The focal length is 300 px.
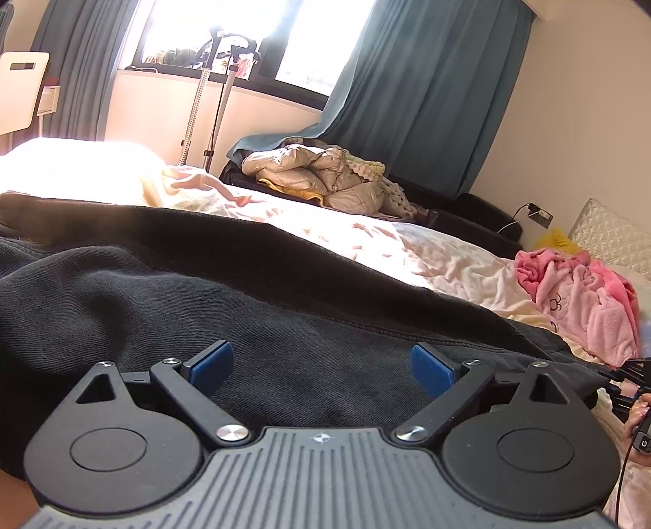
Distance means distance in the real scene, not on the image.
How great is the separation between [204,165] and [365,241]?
1004 millimetres

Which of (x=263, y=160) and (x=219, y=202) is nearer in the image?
(x=219, y=202)

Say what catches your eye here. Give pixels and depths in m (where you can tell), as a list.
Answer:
- stand [195,101]: 1.132 m
- quilted pillow [610,236]
- dark grey garment [252,309]
- pink fleece garment [582,297]: 0.619 m
- cream bedsheet [440,252]: 0.683 m

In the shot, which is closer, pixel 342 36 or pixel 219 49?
pixel 219 49

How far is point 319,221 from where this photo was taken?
1.876 feet

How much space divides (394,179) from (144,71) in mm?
1645

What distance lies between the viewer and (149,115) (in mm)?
1324

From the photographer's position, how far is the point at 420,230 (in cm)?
75.0

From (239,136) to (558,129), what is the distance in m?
1.895

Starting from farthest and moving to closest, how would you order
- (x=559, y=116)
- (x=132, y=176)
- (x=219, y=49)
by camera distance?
(x=559, y=116) > (x=219, y=49) > (x=132, y=176)

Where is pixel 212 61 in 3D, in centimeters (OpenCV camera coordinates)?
(-47.2, -91.3, 103.4)

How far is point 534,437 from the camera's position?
0.049 m

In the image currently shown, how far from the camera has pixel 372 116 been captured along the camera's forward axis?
62.16 inches

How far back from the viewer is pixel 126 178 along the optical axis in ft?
1.203

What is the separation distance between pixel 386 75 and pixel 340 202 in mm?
890

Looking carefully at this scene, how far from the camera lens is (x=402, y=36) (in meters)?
1.321

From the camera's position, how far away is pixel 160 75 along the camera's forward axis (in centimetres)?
123.0

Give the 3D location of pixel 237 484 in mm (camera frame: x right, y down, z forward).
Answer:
(-15, 38, 44)
